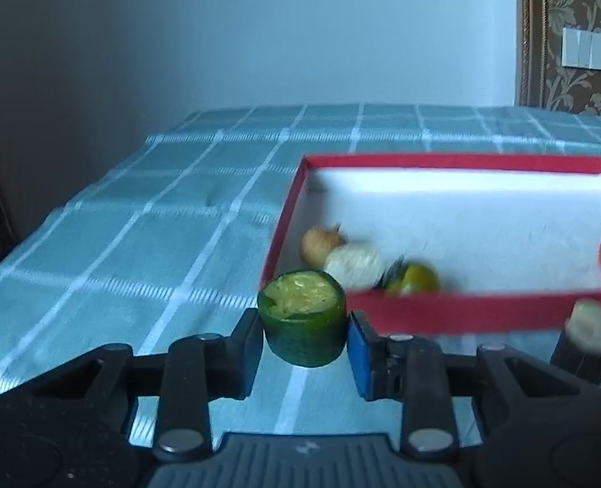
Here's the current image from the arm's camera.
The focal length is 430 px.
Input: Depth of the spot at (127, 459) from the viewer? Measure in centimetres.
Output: 5.5
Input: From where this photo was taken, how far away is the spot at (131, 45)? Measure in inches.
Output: 29.8
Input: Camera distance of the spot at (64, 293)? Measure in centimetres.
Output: 28.1
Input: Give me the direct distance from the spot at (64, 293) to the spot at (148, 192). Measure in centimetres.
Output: 16.9
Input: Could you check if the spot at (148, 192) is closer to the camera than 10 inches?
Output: No
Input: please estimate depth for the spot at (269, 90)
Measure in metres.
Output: 0.831
